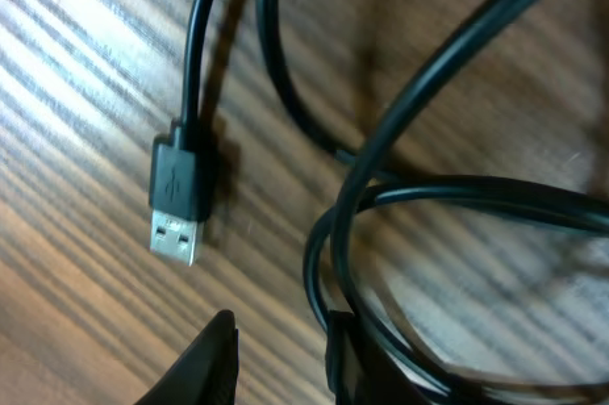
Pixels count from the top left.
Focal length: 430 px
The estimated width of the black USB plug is 1.5cm.
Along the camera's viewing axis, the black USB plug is 9.3cm out.
